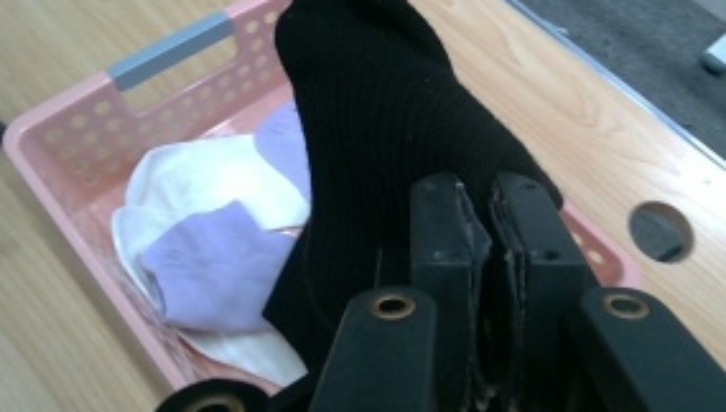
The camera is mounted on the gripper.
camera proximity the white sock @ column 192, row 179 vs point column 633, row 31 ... the white sock @ column 192, row 179
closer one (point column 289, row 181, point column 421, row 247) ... point column 421, row 247
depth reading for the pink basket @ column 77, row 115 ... 33 cm
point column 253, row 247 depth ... 36 cm
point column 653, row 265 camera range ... 37 cm
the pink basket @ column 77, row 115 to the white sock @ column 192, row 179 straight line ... 8 cm
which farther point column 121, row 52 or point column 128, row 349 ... point column 121, row 52
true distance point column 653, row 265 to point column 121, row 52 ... 43 cm
